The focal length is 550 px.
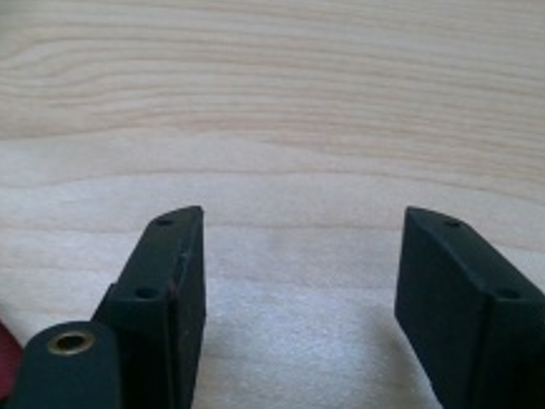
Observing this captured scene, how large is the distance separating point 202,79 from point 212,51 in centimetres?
1.2

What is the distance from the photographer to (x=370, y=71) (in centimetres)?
15.8

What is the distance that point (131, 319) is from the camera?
69 millimetres

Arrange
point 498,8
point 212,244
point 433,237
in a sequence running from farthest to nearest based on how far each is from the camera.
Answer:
1. point 498,8
2. point 212,244
3. point 433,237

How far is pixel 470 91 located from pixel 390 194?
43mm

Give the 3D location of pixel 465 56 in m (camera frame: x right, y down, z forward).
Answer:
(0.056, -0.043, 0.162)

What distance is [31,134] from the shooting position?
14.5 centimetres

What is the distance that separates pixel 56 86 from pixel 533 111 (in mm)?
132

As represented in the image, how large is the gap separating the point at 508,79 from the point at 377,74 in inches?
1.44

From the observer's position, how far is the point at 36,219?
0.130 meters

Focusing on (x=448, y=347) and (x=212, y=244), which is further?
(x=212, y=244)

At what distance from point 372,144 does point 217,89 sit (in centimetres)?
4.6

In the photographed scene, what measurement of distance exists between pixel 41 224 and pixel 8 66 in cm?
5.8

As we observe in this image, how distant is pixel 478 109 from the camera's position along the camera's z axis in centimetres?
15.1

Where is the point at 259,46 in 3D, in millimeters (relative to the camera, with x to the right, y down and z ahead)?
(-4, -47, 164)

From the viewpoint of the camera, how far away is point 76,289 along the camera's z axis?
12.0 centimetres

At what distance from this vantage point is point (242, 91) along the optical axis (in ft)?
0.503

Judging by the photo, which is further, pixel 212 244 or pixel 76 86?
pixel 76 86

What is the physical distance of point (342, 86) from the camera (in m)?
0.155

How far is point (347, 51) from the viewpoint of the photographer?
0.163m

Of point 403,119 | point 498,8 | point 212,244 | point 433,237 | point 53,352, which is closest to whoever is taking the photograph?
point 53,352

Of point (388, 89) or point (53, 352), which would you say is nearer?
point (53, 352)

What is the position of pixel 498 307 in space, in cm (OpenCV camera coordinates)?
(2.9, 1.3, 7.0)
